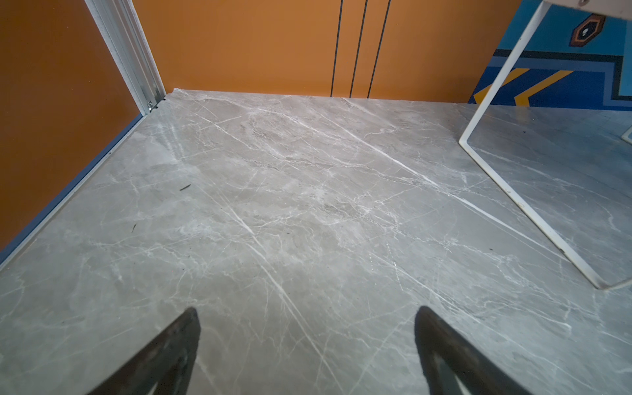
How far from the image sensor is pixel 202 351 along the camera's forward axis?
0.475ft

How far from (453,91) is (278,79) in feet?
1.11

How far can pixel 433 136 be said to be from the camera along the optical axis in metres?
0.33

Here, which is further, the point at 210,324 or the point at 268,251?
the point at 268,251

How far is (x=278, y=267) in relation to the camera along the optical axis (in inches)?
7.27

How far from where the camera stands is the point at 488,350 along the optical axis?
5.98 inches

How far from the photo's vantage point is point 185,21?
1.163 ft

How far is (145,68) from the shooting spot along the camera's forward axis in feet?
1.27

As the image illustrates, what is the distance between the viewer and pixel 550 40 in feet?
1.23

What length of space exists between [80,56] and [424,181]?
47.2 cm

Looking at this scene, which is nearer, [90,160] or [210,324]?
[210,324]

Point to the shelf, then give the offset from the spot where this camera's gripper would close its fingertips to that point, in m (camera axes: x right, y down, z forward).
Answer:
(492, 174), offset (0.230, -0.073, 0.180)

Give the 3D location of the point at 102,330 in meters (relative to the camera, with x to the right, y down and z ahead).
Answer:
(-0.140, 0.087, 0.150)

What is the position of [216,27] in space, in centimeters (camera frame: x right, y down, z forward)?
(-14.9, -25.4, 36.0)

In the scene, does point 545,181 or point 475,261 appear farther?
point 545,181

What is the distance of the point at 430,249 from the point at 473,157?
171mm

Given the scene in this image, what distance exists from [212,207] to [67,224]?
12.7 centimetres

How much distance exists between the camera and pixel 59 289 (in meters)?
0.17
